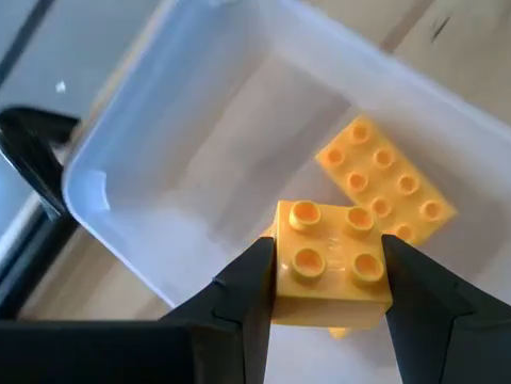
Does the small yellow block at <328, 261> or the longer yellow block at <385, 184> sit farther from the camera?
Farther: the longer yellow block

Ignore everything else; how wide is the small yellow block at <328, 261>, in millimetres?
Looks like 28 millimetres.

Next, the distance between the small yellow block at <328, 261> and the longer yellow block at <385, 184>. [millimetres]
About 82 millimetres, straight-line.

